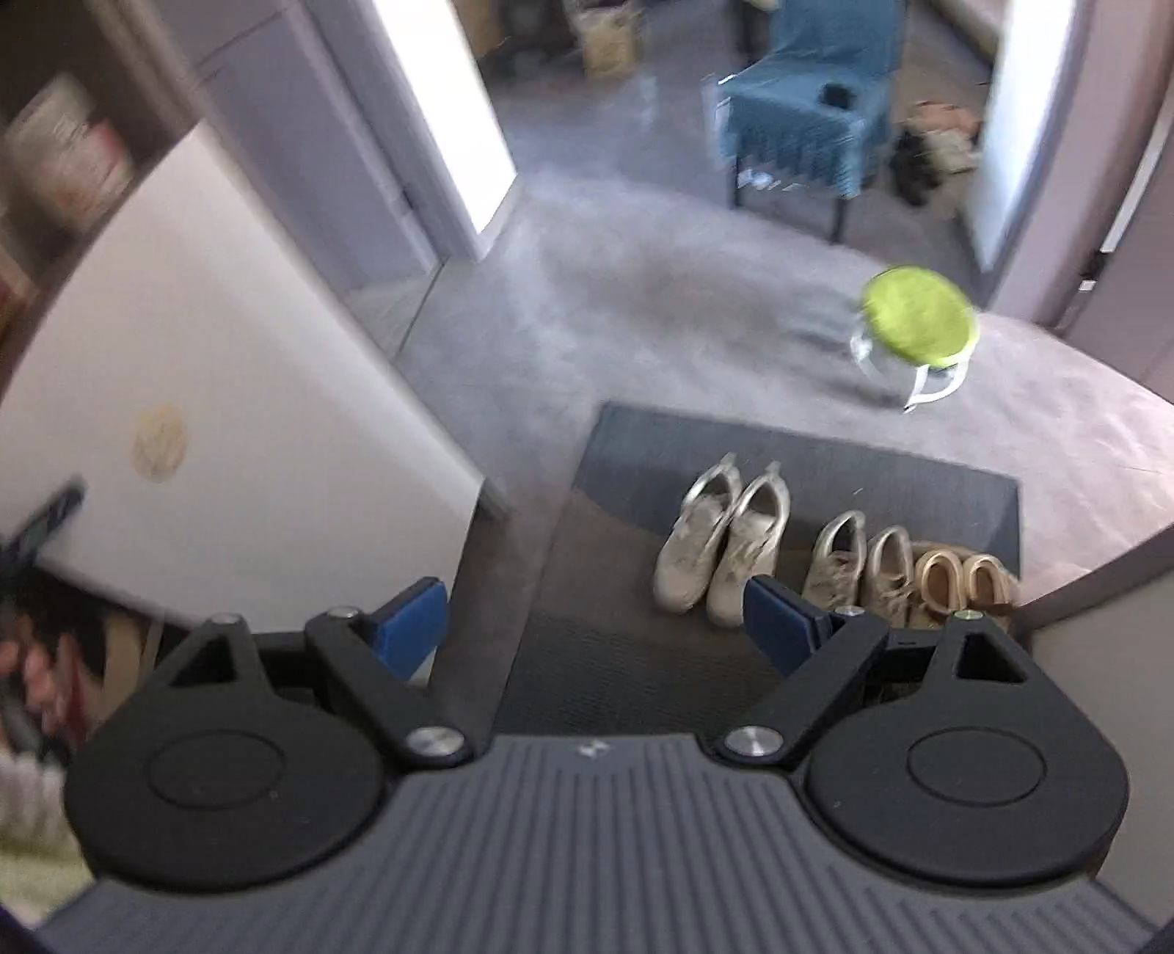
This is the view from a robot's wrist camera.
### Does the white shoe @ x=687, y=561 have a width larger than 5 centimeters?
Yes.

### Please estimate the real-world length of the white shoe @ x=687, y=561, taking its longest visible dimension. I need it in cm. Leave out the unit.
29.8

### What's the camera depth reading for the white shoe @ x=687, y=561? I need it in cm. Leave out the unit.
96.3

### Depth estimate for the green stool @ x=915, y=336, please. I need it in cm. Leave out the unit.
95.4

